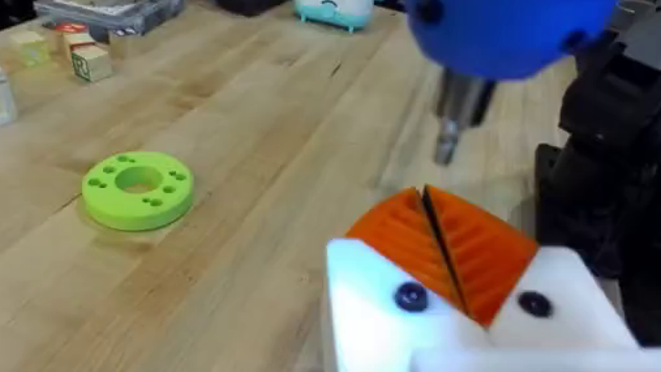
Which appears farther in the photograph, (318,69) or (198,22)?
(198,22)

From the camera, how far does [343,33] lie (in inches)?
31.43

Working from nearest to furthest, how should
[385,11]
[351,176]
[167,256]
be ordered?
[167,256] → [351,176] → [385,11]

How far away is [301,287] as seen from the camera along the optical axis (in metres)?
0.357

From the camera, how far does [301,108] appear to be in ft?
1.874

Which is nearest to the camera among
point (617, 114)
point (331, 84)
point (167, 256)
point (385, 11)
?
point (167, 256)

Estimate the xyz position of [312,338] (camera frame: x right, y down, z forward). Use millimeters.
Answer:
(-13, 104, 324)

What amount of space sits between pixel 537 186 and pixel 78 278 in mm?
434

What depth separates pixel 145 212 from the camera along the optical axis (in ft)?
1.198

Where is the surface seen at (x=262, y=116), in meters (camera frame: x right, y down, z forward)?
(-0.078, -0.080, 0.543)

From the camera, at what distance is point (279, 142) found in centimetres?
50.7

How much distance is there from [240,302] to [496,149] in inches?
14.53

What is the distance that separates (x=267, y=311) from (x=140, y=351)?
3.44 inches

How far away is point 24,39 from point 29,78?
50 millimetres

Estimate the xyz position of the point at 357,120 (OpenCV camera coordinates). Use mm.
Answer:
(32, -78, 570)

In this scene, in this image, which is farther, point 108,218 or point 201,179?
point 201,179

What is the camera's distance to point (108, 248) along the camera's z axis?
0.354 m

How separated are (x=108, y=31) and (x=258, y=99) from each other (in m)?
0.228

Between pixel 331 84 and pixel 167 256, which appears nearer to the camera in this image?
pixel 167 256

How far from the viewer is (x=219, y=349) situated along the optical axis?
1.003 ft

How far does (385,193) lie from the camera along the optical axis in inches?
18.31

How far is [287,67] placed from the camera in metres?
0.658

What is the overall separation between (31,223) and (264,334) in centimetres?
20.6
